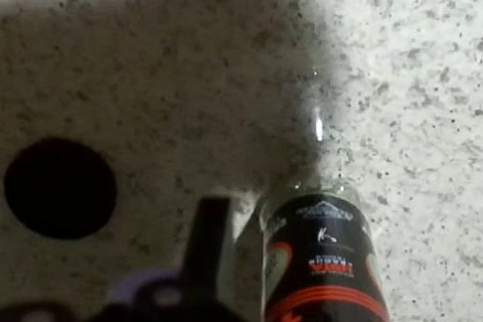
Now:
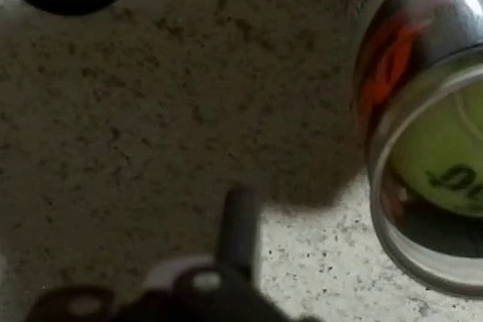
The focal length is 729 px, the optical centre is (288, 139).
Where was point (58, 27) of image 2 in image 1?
[53, 243]
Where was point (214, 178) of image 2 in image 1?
out of view
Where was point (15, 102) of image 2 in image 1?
[16, 295]
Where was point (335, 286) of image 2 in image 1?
out of view
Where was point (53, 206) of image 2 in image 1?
out of view
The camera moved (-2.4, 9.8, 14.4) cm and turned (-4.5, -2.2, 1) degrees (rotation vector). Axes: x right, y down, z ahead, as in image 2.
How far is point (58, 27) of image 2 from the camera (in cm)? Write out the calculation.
In image 1: (53, 243)
Lens distortion: small
Corrected for the turn = (53, 243) rotated by (4.5, 2.2, -1) degrees = (87, 188)
Shift in y = 188 - 27 = 161 px
Pixels from centre = 188 - 139 = 49 px
Depth = (focal length * move down - pixels from centre * move ahead) / shift = (729 * 9.8 - 49 * 14.4) / 161 = (7144.2 - 705.6) / 161 = 6438.6 / 161 = 40.0 cm
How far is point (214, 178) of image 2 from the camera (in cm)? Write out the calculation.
In image 1: out of view, so can't triangulate
Depth by eye: about 45.7 cm
